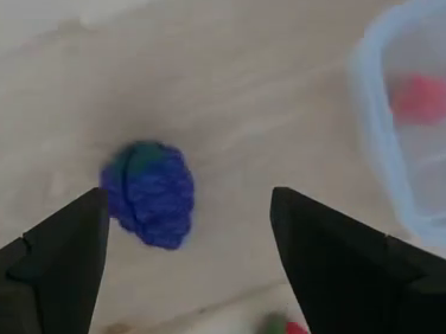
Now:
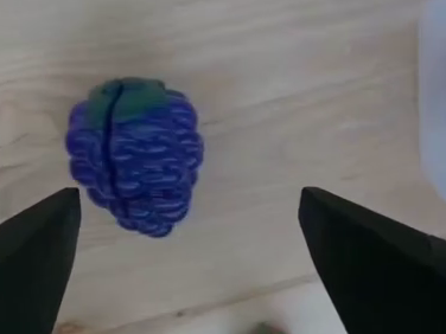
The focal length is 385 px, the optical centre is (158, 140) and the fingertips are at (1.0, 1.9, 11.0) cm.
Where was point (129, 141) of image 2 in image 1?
[140, 186]
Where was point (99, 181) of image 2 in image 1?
[124, 215]
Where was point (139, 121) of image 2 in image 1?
[145, 173]
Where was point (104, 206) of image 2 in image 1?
[131, 231]
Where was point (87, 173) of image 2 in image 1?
[116, 210]
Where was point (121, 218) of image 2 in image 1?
[143, 238]
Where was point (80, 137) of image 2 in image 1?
[108, 187]
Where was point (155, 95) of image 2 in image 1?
[154, 155]
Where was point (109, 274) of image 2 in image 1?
[142, 283]
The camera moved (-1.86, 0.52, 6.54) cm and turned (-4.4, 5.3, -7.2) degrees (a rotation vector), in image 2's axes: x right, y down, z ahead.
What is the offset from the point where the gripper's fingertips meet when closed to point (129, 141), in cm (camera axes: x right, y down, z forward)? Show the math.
Match in image 1: (140, 186)
Lens distortion: small
Without the rotation = (140, 186) rotated by (4.4, -5.3, 7.2) degrees = (101, 152)
Shift in x = 101 - 129 = -28 px
Pixels from centre = 101 - 158 = -57 px
Depth = (focal length * move right - pixels from centre * move ahead) / shift = (385 * (-1.86) - (-57) * 6.54) / (-28) = (-716.1 - (-372.78)) / (-28) = -343.32 / (-28) = 12.3 cm
Right of the camera = (x - centre x) * depth / focal length = (129 - 158) * 12.3 / 385 = -0.9 cm
Down from the camera = (y - centre y) * depth / focal length = (141 - 140) * 12.3 / 385 = 0.0 cm
Offset = (right, down, depth) - fingertips = (-0.9, 0.0, 12.3) - (1.0, 1.9, 11.0) = (-1.9, -1.9, 1.3) cm
Is that point where the fingertips would close? no
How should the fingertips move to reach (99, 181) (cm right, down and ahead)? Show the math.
Match in image 1: (124, 215)
Lens distortion: small
Without the rotation = (124, 215) rotated by (4.4, -5.3, 7.2) degrees = (81, 178)
Shift in x = 81 - 99 = -18 px
Pixels from centre = 81 - 158 = -77 px
Depth = (focal length * move right - pixels from centre * move ahead) / shift = (385 * (-1.86) - (-77) * 6.54) / (-18) = (-716.1 - (-503.58)) / (-18) = -212.52 / (-18) = 11.8 cm
Right of the camera = (x - centre x) * depth / focal length = (99 - 158) * 11.8 / 385 = -1.8 cm
Down from the camera = (y - centre y) * depth / focal length = (181 - 140) * 11.8 / 385 = 1.3 cm
Offset = (right, down, depth) - fingertips = (-1.8, 1.3, 11.8) - (1.0, 1.9, 11.0) = (-2.8, -0.6, 0.8) cm
Is that point where the fingertips would close? maybe
